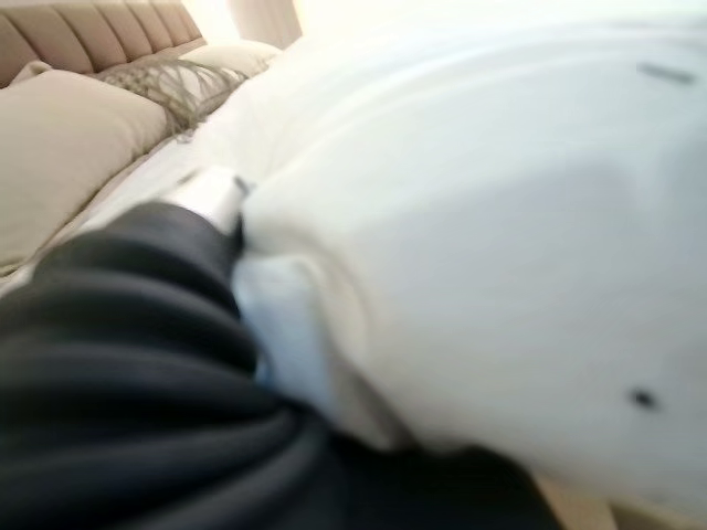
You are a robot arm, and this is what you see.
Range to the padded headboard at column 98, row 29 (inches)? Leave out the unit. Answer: 40.8
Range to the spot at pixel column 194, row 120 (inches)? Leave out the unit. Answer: 31.6
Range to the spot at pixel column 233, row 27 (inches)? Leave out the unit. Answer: 83.0
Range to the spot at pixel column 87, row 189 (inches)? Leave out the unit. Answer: 21.1
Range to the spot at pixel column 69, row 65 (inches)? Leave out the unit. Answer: 35.8
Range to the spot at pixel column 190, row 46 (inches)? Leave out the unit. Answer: 59.3
